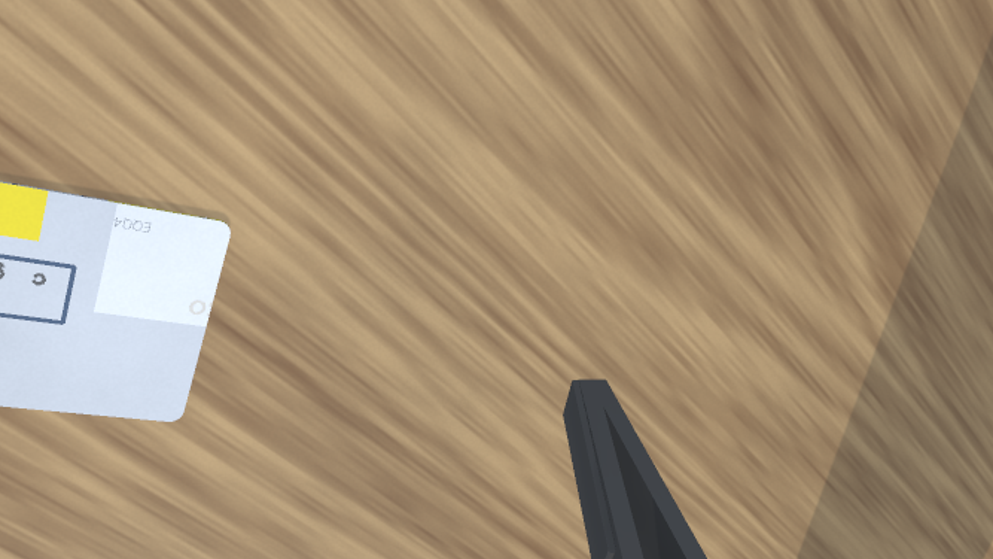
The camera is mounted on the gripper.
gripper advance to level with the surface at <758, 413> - 8.7 cm
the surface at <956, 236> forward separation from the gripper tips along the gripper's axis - 11.8 cm
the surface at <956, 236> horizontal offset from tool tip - 18.9 cm to the right
